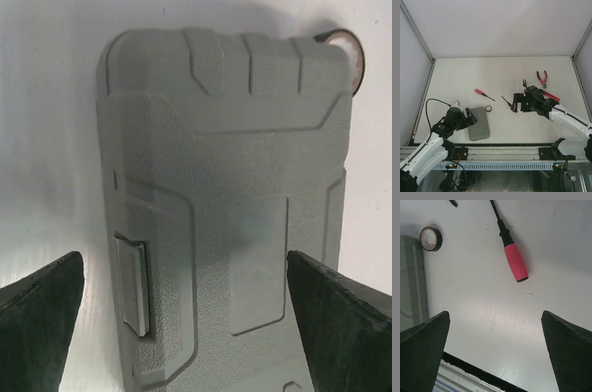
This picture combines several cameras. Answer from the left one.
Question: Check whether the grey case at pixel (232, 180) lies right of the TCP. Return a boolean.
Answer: True

